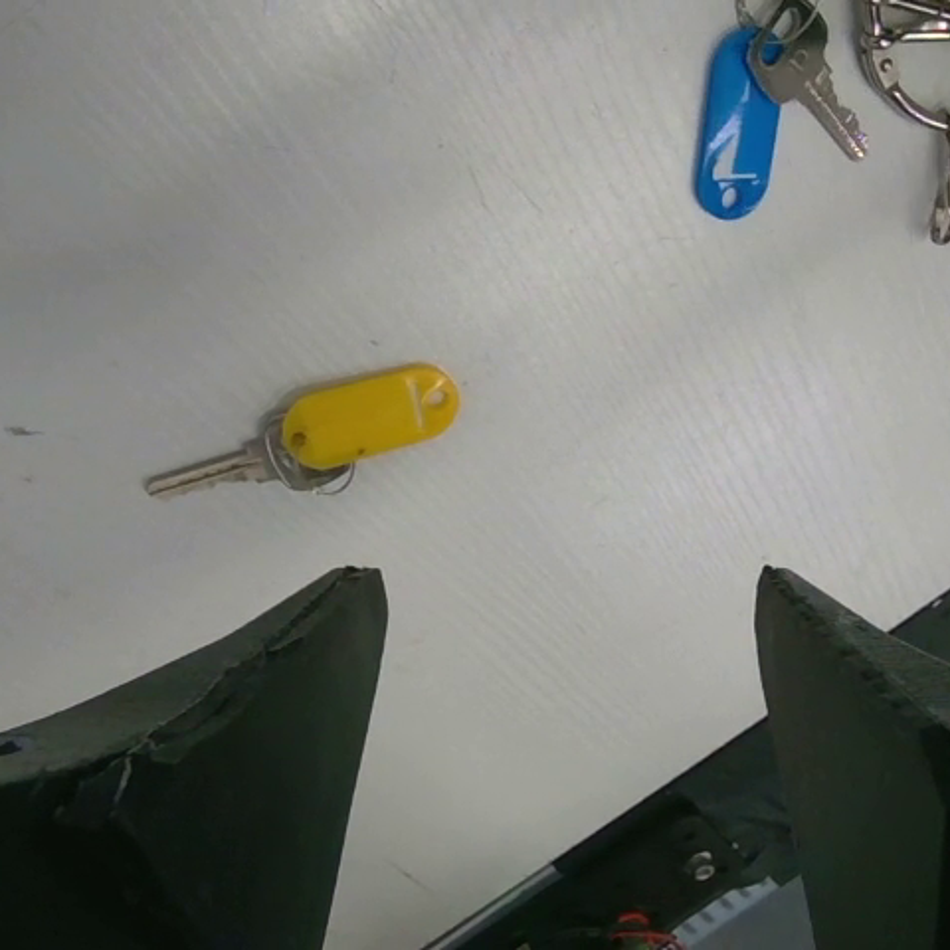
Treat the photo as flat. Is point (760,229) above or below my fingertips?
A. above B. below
A
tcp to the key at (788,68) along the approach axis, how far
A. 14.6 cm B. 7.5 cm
A
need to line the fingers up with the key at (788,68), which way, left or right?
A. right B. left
A
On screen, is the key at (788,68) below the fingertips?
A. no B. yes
A
